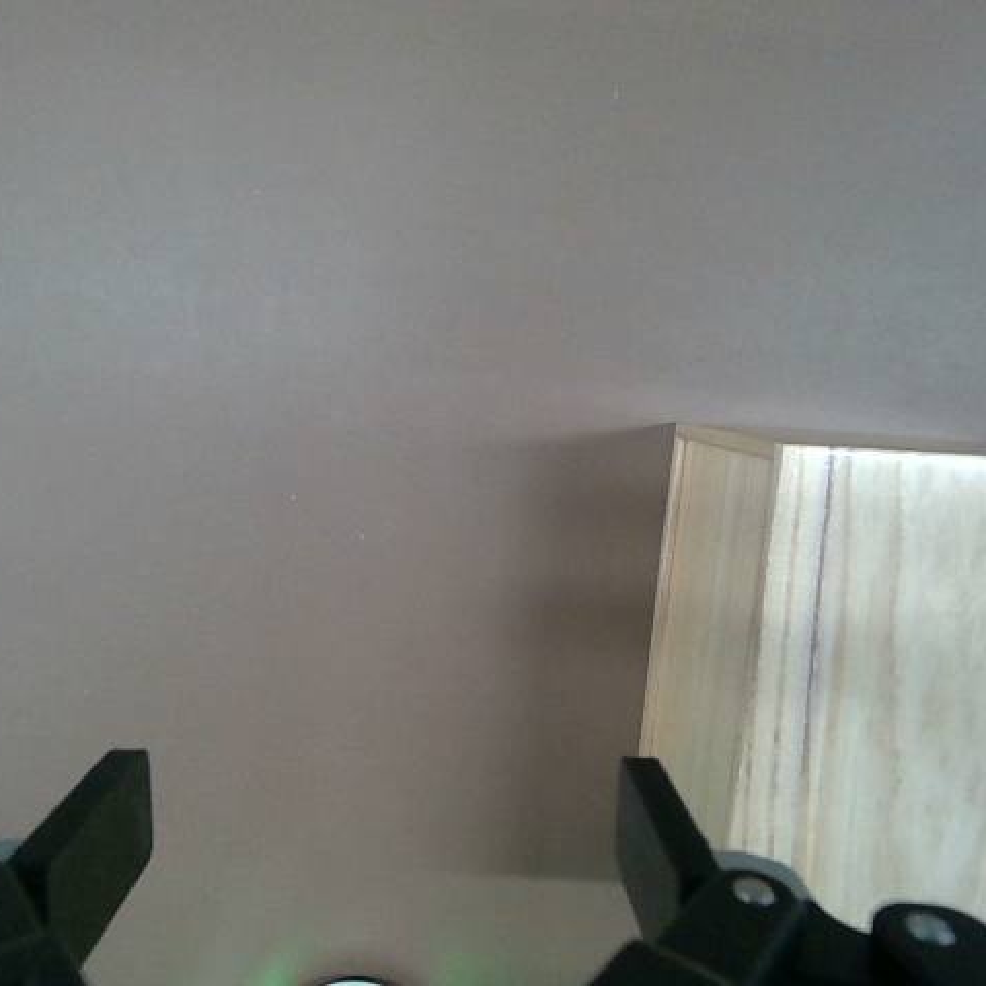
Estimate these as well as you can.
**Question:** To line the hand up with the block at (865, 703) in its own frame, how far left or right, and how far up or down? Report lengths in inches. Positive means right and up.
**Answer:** (10.2, -3.2)

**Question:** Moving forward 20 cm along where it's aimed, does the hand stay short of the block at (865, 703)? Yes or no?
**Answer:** Yes.

